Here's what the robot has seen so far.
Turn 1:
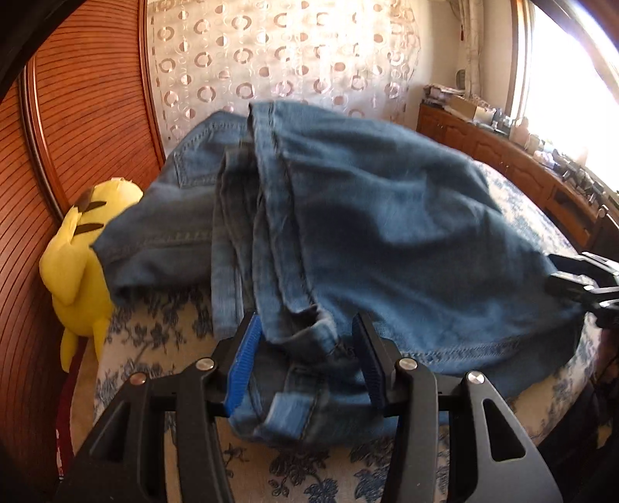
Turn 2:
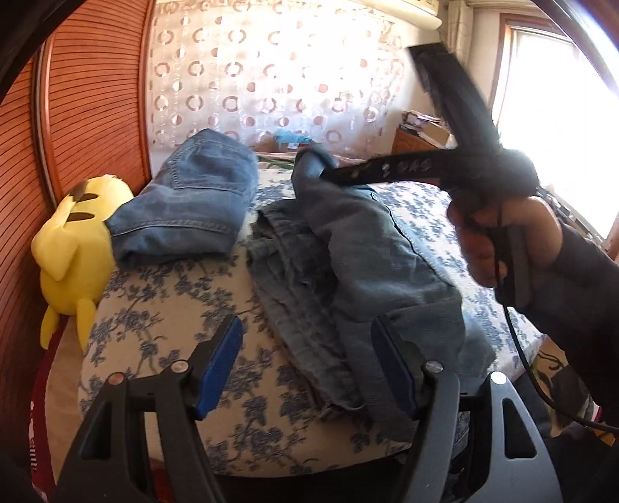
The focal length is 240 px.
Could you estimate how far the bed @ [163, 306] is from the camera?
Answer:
196 millimetres.
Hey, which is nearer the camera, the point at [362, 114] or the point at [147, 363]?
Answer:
The point at [147, 363].
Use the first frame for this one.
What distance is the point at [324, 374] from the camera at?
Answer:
113 millimetres.
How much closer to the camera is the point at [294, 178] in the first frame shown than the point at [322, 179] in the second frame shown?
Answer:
63 millimetres.
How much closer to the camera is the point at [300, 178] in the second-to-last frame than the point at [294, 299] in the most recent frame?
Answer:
71 millimetres.
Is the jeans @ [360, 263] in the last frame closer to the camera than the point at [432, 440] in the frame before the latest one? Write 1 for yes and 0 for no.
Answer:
0
